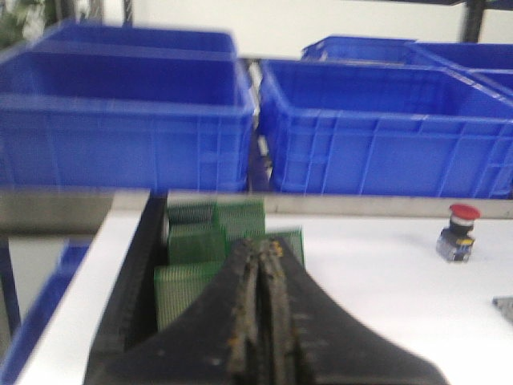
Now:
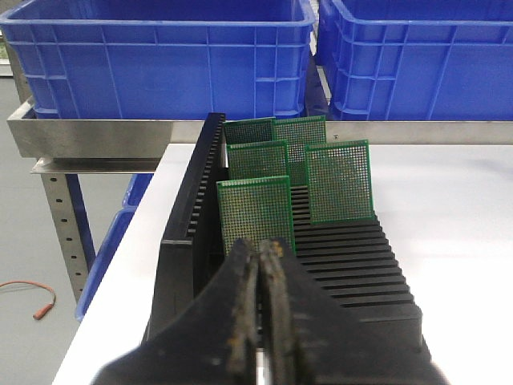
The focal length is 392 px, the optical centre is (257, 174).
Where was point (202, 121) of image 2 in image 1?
[145, 194]
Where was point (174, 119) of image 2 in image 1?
[116, 191]
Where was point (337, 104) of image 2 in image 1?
[278, 176]
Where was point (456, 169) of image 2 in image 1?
[384, 244]
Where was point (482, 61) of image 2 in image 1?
[403, 145]
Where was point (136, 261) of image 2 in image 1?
[66, 358]
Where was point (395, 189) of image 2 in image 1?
[330, 266]
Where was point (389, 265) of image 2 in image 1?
hidden
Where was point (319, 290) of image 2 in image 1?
on the gripper
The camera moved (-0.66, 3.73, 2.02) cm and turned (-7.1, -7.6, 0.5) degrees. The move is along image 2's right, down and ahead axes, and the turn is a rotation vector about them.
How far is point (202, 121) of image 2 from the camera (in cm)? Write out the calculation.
Same point in image 1: (145, 194)
Lens distortion: small
Without the rotation = (145, 194) rotated by (7.1, 7.6, -0.5) degrees = (199, 146)
Disparity in y = 146 - 121 = 25 px
Pixels from centre = 146 - 174 = -28 px
Depth = (focal length × move down - pixels from centre × move ahead) / disparity = (392 × 3.73 - (-28) × 2.02) / 25 = (1462.16 - (-56.56)) / 25 = 1518.72 / 25 = 60.7 cm
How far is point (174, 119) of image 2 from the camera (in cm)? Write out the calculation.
Same point in image 1: (116, 191)
Lens distortion: small
Without the rotation = (116, 191) rotated by (7.1, 7.6, -0.5) degrees = (172, 144)
Disparity in y = 144 - 119 = 25 px
Pixels from centre = 144 - 174 = -30 px
Depth = (focal length × move down - pixels from centre × move ahead) / disparity = (392 × 3.73 - (-30) × 2.02) / 25 = (1462.16 - (-60.6)) / 25 = 1522.76 / 25 = 60.9 cm
